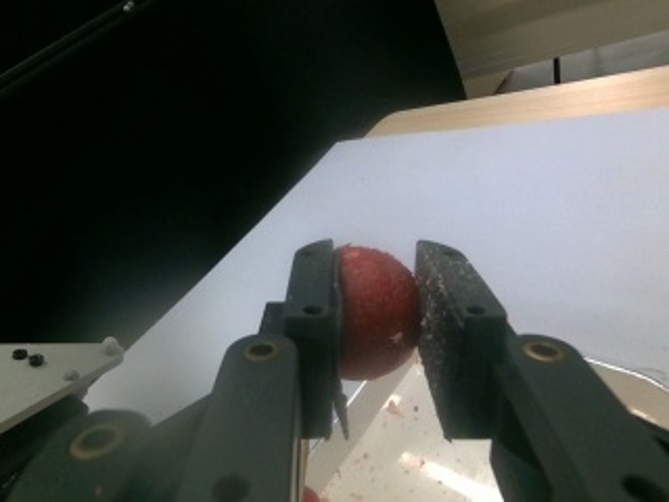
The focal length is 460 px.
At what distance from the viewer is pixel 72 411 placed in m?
0.157

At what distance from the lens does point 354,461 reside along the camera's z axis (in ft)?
0.799

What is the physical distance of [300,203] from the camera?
547mm

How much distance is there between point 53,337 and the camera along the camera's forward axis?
0.966 m

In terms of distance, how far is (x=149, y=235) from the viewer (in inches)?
40.52

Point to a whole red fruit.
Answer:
(375,310)

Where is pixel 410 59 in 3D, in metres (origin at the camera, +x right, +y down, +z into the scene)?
(0.209, -0.523, 1.238)

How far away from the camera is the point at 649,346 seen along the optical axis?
0.210 metres

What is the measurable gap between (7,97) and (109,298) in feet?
1.505

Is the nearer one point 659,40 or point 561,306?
point 561,306

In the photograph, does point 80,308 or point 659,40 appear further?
point 659,40

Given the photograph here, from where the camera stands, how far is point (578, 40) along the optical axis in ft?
4.412

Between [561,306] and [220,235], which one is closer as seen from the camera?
[561,306]

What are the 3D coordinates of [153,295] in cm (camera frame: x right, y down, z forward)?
(-41.6, 10.4, 104.5)

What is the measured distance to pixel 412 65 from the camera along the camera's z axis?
1.243m

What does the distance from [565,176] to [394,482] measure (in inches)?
9.49

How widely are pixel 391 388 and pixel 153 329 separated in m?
0.336

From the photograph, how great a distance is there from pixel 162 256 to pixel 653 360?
0.999 meters
